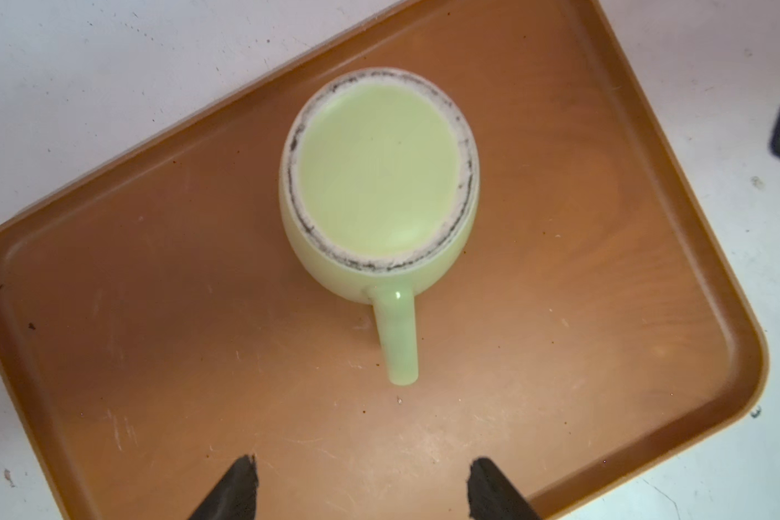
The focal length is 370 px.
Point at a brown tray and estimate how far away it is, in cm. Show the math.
Pixel: (176, 352)
Edges: (50, 485), (672, 157)
Size in the image = √((672 - 50)² + (485 - 157)²) = 703 px
Actual size ≈ 38.2 cm
Depth = focal length · actual size / size in the image = 370 · 38.2 / 703 = 20.1 cm
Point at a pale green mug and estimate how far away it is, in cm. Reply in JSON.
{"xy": [379, 179], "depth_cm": 11.1}
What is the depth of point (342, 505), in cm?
20.9
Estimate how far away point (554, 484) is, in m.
0.206
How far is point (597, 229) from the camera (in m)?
0.208
